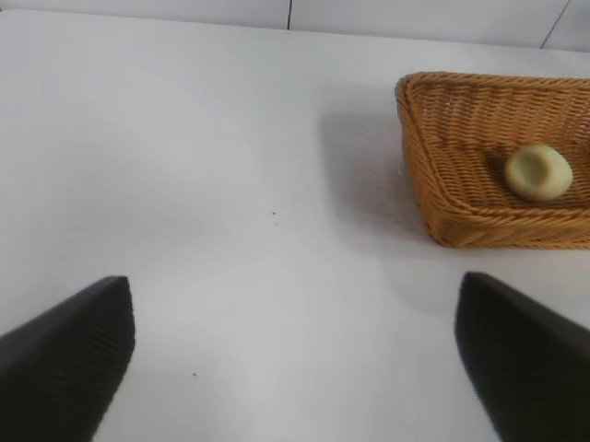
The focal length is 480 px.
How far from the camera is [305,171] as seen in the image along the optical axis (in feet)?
1.663

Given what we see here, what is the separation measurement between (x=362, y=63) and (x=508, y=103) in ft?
0.678

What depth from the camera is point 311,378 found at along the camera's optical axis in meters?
0.369

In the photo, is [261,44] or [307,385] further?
[261,44]

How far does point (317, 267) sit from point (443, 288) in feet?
0.382

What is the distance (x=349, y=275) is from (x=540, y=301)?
175 millimetres

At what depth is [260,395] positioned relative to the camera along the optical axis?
0.357 m

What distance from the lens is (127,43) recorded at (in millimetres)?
611

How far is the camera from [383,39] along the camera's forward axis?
686 millimetres

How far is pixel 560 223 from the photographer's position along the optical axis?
385 millimetres

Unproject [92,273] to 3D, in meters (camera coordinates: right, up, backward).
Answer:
(-0.176, -0.056, -0.405)

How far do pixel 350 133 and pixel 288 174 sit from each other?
0.332 ft

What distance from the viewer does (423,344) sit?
0.398 m

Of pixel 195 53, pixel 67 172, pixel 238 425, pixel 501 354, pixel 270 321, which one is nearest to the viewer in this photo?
pixel 501 354

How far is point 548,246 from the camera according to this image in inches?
17.86

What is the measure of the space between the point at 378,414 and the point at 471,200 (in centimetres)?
23.4

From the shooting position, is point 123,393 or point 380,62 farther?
point 380,62

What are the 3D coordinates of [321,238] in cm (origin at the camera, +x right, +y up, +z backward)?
(2.0, -2.9, -45.5)

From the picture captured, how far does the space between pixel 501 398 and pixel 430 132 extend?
0.455 meters

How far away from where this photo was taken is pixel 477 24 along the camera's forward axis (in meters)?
0.691

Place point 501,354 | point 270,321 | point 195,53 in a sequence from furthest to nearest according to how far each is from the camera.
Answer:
1. point 195,53
2. point 270,321
3. point 501,354

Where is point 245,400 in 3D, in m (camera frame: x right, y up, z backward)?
(-0.041, -0.142, -0.354)

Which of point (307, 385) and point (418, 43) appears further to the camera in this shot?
point (418, 43)
